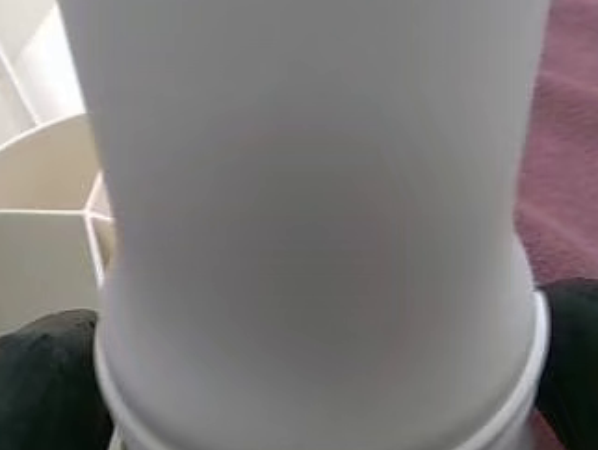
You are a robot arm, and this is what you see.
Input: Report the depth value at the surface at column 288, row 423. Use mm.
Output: ~59 millimetres.
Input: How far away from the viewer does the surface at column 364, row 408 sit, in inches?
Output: ~2.3 inches.
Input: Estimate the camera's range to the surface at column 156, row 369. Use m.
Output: ~0.064 metres.
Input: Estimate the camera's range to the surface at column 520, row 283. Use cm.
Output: ~6.7 centimetres.
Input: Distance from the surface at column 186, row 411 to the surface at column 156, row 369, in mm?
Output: ~5 millimetres.
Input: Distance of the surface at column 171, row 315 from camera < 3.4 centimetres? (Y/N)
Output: N.
